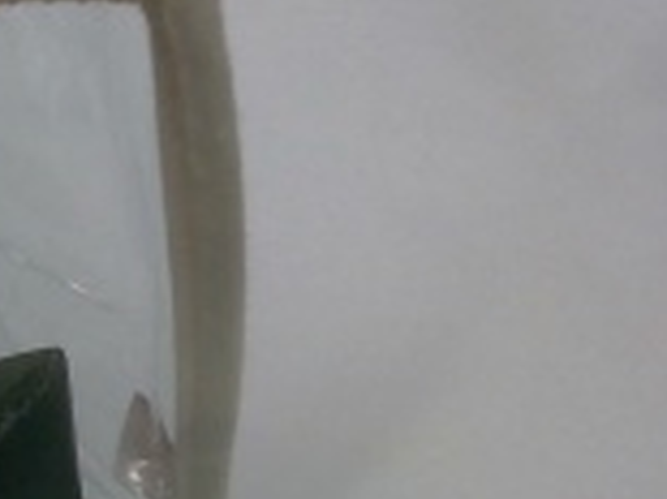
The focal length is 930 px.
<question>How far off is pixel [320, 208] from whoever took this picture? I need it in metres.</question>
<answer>Somewhere near 0.317 m.</answer>
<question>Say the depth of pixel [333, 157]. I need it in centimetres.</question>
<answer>Pixel [333, 157] sits about 33.4 cm away.</answer>
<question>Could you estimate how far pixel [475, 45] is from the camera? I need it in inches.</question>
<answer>I'd say 16.1 in.</answer>
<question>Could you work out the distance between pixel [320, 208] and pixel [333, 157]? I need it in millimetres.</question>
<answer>They're about 26 mm apart.</answer>
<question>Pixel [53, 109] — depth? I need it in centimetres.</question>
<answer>The camera is 30.7 cm from pixel [53, 109].</answer>
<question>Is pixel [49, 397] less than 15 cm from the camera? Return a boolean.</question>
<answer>True</answer>
